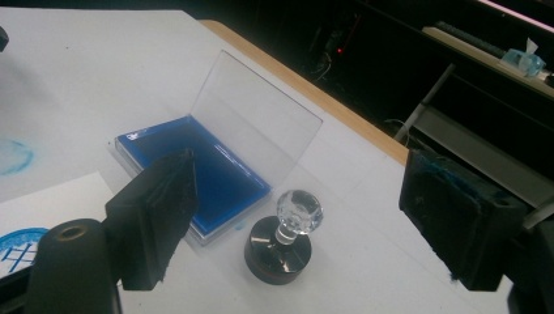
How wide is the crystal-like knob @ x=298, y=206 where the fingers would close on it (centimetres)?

3.1 centimetres, roughly.

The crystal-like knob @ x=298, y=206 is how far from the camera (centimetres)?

Around 20.1 centimetres.

